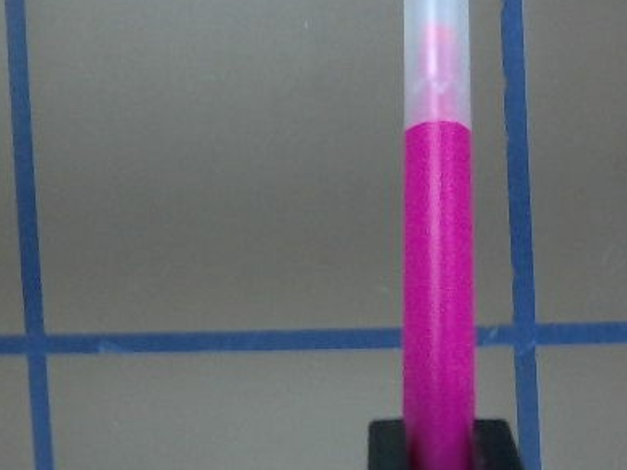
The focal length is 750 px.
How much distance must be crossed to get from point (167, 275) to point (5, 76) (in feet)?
0.42

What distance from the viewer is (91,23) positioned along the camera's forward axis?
373 mm

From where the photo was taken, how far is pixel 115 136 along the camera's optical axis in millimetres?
375

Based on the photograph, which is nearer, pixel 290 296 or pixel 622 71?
pixel 622 71

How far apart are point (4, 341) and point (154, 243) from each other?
0.09 meters

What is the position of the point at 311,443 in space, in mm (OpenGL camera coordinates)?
(-1, -100, -367)

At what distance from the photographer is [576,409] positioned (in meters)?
0.34

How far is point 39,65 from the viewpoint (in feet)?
1.25

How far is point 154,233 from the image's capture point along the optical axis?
37.4 cm

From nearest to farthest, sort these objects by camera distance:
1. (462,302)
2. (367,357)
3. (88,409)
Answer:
(462,302)
(367,357)
(88,409)

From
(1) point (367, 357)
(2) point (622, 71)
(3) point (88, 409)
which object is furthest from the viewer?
(3) point (88, 409)

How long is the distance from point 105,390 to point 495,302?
19.5cm

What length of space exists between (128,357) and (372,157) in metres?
0.15

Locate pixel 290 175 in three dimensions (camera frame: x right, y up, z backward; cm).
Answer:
(-1.1, 2.9, -35.9)

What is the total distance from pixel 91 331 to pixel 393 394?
0.498 ft

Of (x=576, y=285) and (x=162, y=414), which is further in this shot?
(x=162, y=414)

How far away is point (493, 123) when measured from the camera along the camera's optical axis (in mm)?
338

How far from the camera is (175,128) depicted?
1.209 ft

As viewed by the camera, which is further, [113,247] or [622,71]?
[113,247]

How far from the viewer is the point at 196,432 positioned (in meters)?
0.38

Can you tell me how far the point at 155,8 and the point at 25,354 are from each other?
0.18 metres

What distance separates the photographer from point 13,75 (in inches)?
15.07

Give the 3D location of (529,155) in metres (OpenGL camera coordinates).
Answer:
(0.099, 0.036, -0.336)
